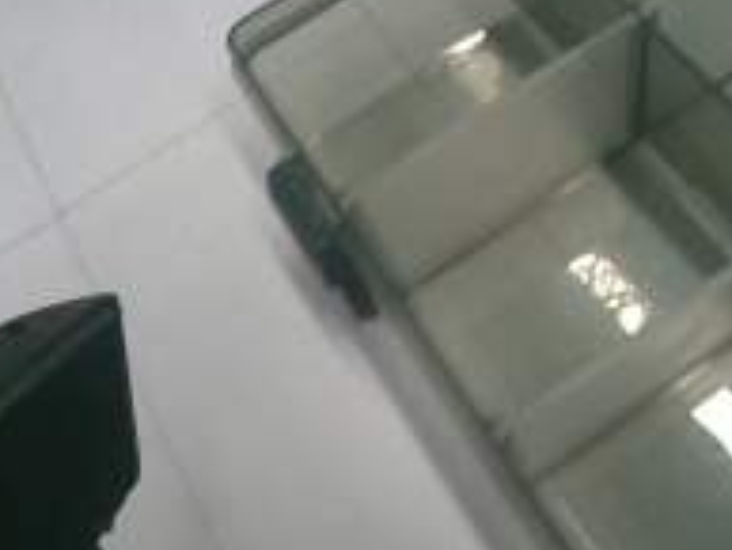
1. Judging by depth only, is the spot at pixel [441, 123] nearer to the viewer than the spot at pixel [582, 77]? Return JSON.
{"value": false}
2. Tell me if the spot at pixel [597, 210] is beyond 0.07 m from the camera. Return JSON.
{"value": true}
3. How far from the camera would you say the spot at pixel [540, 305] is (metres)? Return JSON.
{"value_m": 0.168}
4. How far away from the viewer does the spot at pixel [297, 199] sit (metres)? Return JSON.
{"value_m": 0.157}
5. distance camera the spot at pixel [426, 293]
(in metres) Return JSON.
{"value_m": 0.176}
6. Where along the depth axis is the spot at pixel [256, 36], counting from the camera (metres)? Return JSON.
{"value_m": 0.165}
